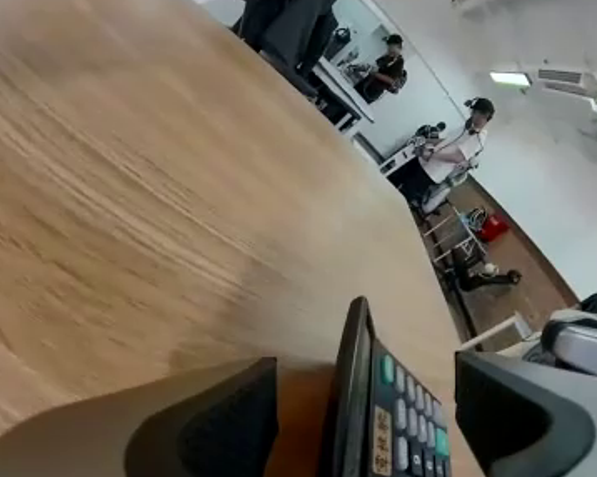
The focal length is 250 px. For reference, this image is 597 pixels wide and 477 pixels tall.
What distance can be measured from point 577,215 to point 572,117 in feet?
5.51

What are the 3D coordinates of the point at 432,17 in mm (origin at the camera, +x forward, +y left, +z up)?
(3523, -2349, 4441)

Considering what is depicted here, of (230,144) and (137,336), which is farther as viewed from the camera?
(230,144)

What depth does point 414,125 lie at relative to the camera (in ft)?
15.96

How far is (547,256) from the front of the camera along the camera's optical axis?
2283 millimetres

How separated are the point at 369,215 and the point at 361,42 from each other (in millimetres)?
5955

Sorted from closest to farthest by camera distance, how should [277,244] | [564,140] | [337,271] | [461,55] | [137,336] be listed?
1. [137,336]
2. [277,244]
3. [337,271]
4. [564,140]
5. [461,55]

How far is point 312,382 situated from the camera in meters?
0.13

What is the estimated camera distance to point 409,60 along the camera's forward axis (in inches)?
163.40

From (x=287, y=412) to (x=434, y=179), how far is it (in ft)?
8.87

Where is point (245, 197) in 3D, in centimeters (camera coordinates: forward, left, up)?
(18.9, 3.9, 3.0)

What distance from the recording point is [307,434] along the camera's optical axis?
108 millimetres

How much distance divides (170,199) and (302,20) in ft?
3.86

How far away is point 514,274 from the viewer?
94.22 inches

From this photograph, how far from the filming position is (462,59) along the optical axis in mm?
3802

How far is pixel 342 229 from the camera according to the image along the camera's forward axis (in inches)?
10.39

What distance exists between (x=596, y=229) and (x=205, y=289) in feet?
13.32

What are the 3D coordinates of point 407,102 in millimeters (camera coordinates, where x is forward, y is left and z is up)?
(4630, -2198, 2951)

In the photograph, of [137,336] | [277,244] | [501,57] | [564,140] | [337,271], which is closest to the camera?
[137,336]

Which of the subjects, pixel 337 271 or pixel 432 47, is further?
pixel 432 47

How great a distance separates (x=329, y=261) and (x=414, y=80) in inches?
227.54

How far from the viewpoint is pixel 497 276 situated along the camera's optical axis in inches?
97.43

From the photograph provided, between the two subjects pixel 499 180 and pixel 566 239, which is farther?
pixel 499 180
